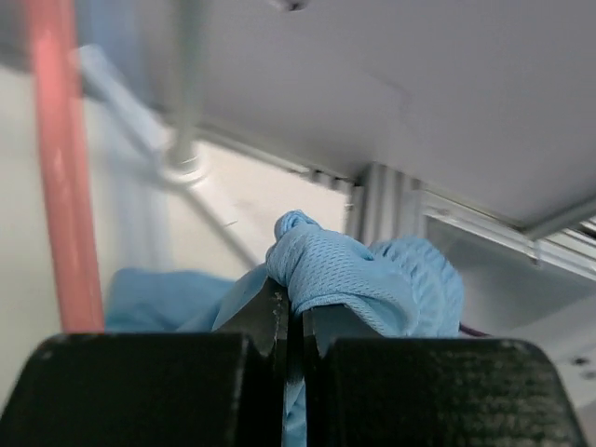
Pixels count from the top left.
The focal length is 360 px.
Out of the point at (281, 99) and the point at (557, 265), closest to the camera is the point at (281, 99).
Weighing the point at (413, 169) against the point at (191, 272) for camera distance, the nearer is the point at (191, 272).
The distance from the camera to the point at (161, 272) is 14.6 in.
